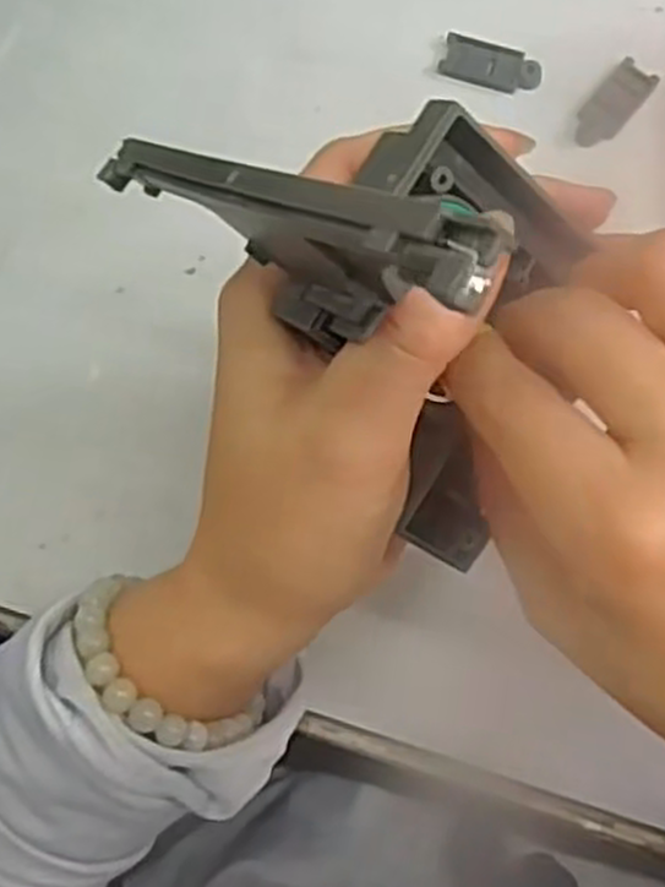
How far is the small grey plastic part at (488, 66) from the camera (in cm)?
34.7
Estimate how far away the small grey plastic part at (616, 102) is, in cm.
34.2
